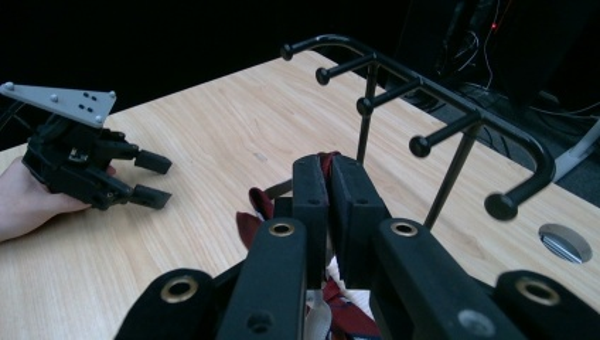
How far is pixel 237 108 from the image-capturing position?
1.673 ft

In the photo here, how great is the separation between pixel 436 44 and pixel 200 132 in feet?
4.408

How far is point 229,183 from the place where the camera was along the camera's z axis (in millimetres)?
393

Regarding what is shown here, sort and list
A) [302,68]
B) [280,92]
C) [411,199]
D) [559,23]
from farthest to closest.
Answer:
[559,23], [302,68], [280,92], [411,199]

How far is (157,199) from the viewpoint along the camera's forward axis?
0.342 meters

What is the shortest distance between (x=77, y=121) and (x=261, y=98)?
0.974ft

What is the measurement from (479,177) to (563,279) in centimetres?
14.2

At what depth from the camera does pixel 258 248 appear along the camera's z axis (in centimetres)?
6.5

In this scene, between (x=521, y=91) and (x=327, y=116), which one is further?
(x=521, y=91)

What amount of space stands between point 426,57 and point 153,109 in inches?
54.39

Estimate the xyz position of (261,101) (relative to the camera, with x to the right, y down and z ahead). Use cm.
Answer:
(-6.6, -11.7, 52.6)

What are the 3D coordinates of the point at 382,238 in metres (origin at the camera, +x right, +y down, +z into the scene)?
(0.019, 0.015, 0.069)

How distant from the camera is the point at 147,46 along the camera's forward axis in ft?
2.621

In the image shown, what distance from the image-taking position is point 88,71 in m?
0.753

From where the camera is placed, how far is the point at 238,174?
0.404 meters

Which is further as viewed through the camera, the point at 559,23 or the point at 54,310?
the point at 559,23

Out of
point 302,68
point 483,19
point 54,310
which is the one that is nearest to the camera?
point 54,310

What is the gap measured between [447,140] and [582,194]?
1.196 m

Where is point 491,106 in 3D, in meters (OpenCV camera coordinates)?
(1.014, -0.331, 1.613)

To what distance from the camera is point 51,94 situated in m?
0.265

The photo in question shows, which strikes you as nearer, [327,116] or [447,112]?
[327,116]

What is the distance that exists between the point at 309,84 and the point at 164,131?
0.264 m

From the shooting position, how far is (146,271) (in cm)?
30.8
